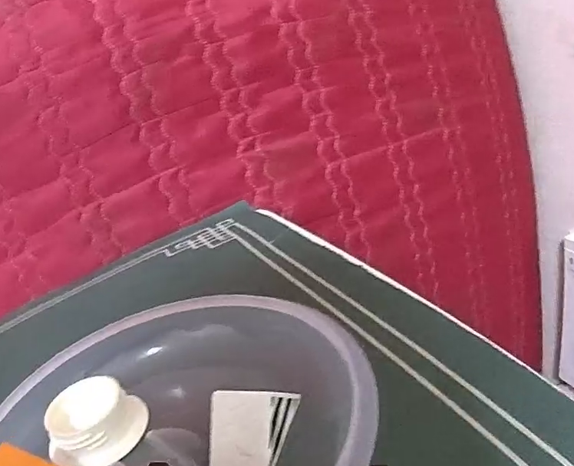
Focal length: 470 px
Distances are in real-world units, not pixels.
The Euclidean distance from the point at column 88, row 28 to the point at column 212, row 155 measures 21.4 centimetres.
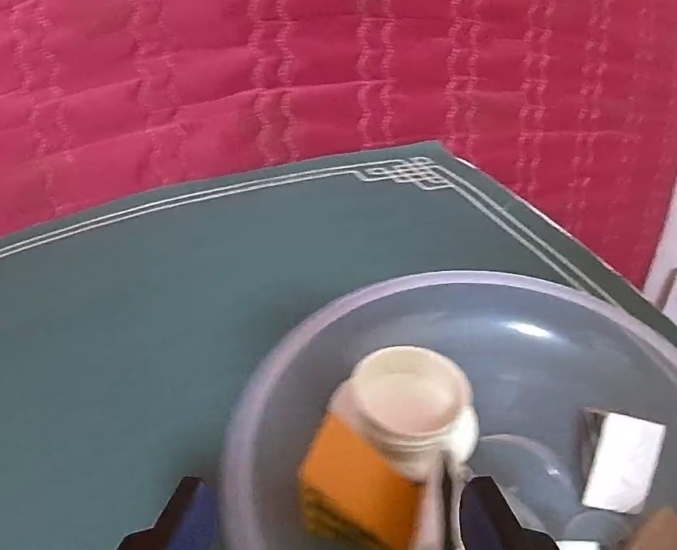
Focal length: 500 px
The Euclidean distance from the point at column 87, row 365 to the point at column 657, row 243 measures 88.9 centimetres.
